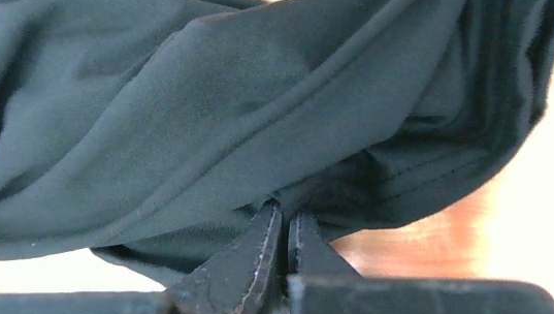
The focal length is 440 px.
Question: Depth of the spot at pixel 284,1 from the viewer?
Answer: About 146 mm from the camera.

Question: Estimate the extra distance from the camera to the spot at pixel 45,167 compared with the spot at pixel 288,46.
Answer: Roughly 42 mm farther from the camera.

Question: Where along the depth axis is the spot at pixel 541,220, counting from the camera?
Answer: The spot at pixel 541,220 sits about 138 mm away.

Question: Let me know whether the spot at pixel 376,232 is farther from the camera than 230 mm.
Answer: nope

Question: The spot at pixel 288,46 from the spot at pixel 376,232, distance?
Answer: ~74 mm

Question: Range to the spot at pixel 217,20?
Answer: Looks like 146 mm.

